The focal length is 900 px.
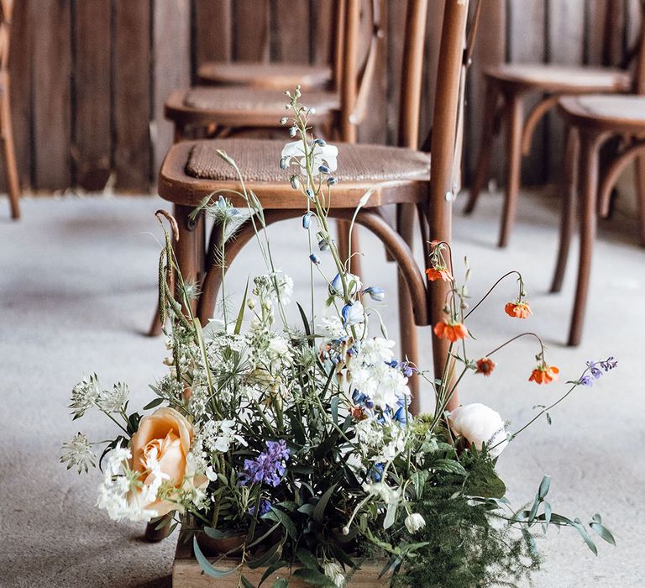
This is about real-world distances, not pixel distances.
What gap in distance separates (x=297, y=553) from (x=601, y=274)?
5.84 feet

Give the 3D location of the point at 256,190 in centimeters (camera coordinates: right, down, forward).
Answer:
(-9, -14, 122)

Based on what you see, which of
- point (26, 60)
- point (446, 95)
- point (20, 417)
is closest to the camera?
point (446, 95)

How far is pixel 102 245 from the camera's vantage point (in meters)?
2.70

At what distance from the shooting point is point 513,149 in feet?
9.01

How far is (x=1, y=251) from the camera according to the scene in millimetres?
2604

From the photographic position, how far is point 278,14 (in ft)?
10.8

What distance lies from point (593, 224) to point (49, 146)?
2.06 m

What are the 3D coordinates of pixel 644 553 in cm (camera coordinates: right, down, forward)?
(44, 36, 124)

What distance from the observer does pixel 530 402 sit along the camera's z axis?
5.68ft

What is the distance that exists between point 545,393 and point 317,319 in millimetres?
570

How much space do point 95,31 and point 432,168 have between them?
226cm

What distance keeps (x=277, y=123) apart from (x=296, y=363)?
112 cm

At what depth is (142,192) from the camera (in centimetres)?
334

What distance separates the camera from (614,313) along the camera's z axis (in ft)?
7.39

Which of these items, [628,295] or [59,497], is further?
[628,295]

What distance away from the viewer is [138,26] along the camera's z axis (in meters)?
3.22

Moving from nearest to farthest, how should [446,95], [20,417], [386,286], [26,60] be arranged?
[446,95] < [20,417] < [386,286] < [26,60]

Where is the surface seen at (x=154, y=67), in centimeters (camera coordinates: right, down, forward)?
(-60, -82, 326)

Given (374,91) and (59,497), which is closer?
(59,497)

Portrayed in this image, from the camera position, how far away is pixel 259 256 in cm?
265

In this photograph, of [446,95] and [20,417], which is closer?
[446,95]

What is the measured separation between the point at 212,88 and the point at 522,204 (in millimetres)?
1435
